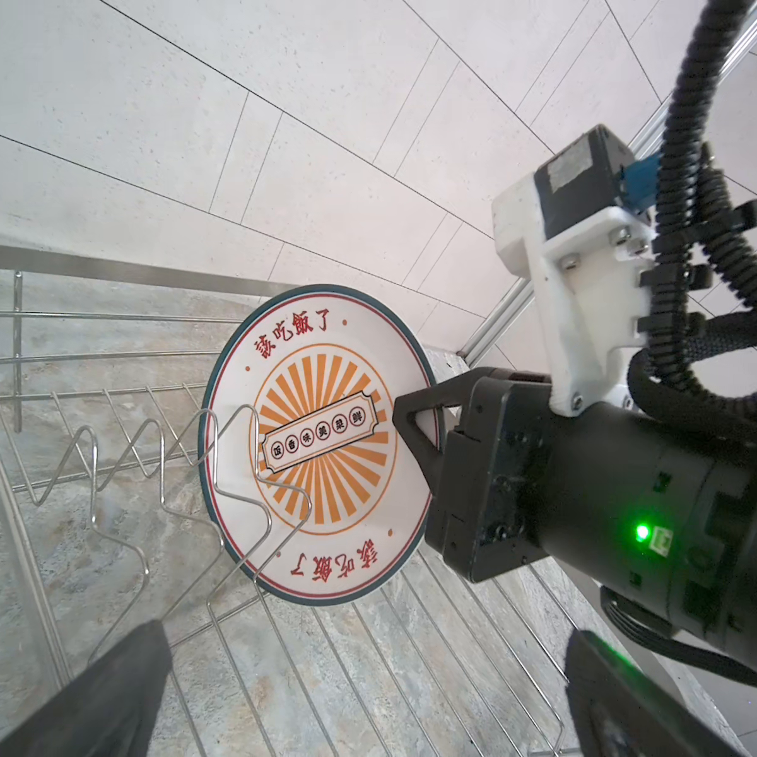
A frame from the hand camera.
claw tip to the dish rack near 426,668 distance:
10.8 inches
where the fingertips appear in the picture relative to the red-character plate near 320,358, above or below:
below
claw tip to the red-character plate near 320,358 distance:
7.9 inches
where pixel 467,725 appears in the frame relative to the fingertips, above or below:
below
